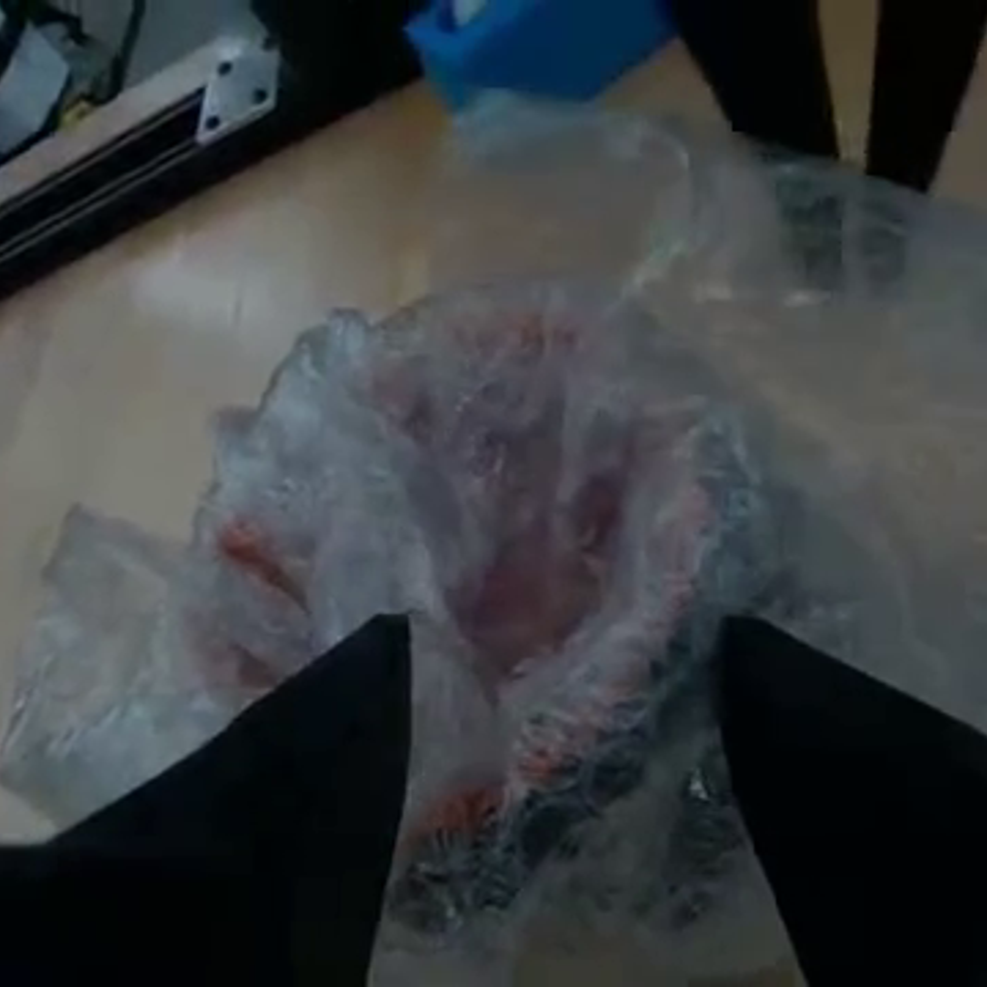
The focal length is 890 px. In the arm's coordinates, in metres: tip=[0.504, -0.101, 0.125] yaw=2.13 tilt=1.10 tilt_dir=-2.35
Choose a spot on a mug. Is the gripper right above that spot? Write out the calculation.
Mug: at (535, 593)
Going straight down, the gripper lands at: (558, 657)
Gap right in the picture ~ -0.003 m
Gap up in the picture ~ 0.014 m
Picture right, in the arm's axes = (cos(yaw), sin(yaw)) = (cos(2.13), sin(2.13)) = (-0.531, 0.848)
Picture up, in the arm's axes = (-sin(yaw), cos(yaw)) = (-0.848, -0.531)
Move = gap right * picture right + gap up * picture up = -0.003 * (-0.531, 0.848) + 0.014 * (-0.848, -0.531) = (-0.010, -0.010) m
Target = tip + move = (0.504, -0.101) + (-0.010, -0.010) = (0.494, -0.111) m
Length of the move = sqrt((-0.010)**2 + (-0.010)**2) = 0.014 m
Lined up (within 0.02 m)? 0.014 < 0.02, so yes
